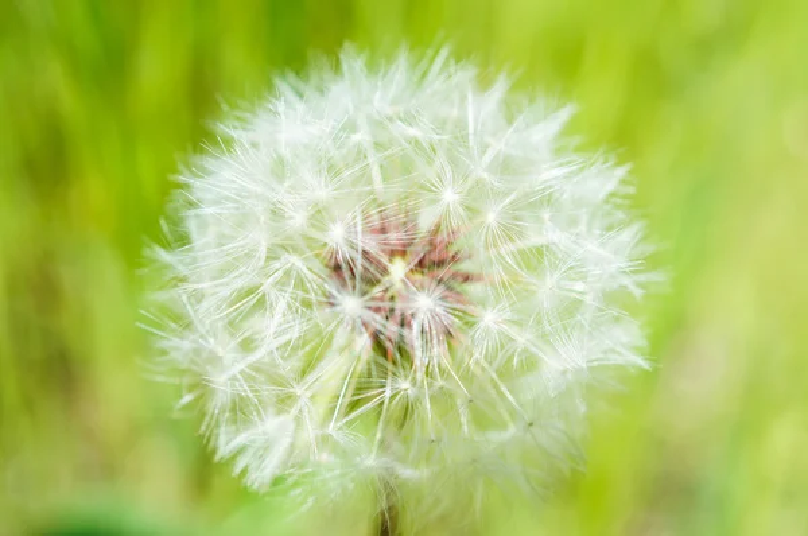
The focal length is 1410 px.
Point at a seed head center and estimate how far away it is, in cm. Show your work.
Position in the image: (401, 284)
Edges: (365, 221), (435, 340)
Apparent size = √((435 − 365)² + (340 − 221)²) = 138 px
Physical size ≈ 1.3 cm
Distance from the camera = focal length × physical size / apparent size = 1410 × 1.3 / 138 = 13.3 cm
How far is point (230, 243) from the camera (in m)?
0.136
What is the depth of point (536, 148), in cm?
14.2
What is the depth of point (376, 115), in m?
0.139
